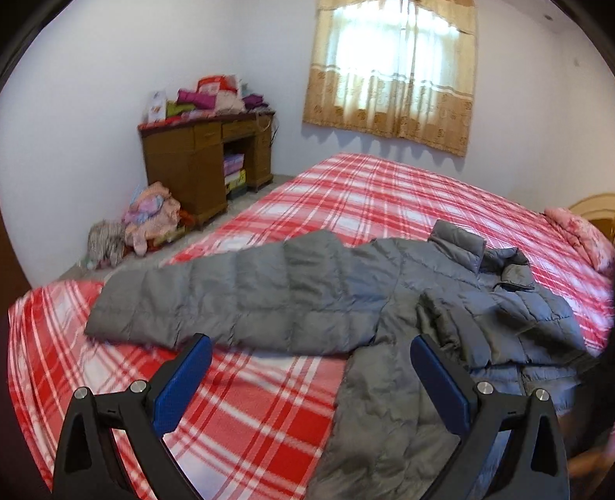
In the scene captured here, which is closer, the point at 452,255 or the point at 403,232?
the point at 452,255

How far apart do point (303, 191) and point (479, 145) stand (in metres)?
2.01

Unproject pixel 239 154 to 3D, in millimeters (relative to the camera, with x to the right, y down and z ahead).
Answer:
(-623, -884, 2009)

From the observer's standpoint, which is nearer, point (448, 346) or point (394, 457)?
point (394, 457)

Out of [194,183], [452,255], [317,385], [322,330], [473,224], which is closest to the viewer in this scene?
[317,385]

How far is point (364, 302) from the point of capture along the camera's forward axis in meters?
0.28

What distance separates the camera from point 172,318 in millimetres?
234

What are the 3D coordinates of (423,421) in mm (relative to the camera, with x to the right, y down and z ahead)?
(107, 156, 159)

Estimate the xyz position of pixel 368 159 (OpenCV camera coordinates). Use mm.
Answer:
(314, -473, 1159)

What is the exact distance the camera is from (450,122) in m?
1.59

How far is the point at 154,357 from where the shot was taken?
0.668 ft

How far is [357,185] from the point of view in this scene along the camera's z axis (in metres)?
0.77

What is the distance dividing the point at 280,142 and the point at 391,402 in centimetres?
246.5

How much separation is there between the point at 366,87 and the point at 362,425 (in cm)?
225.4

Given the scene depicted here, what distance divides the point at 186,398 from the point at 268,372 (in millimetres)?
156

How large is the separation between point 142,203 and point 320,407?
5.290 ft

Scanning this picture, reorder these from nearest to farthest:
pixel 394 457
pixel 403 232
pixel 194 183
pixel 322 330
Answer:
pixel 394 457, pixel 322 330, pixel 403 232, pixel 194 183

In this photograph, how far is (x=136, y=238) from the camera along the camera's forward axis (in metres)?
1.25

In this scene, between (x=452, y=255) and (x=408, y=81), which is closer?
(x=452, y=255)

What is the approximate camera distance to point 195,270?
0.30 metres

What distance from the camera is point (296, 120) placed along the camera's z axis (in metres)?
2.10

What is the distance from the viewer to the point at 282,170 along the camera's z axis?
2.44 meters

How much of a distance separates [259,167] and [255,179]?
0.405 feet
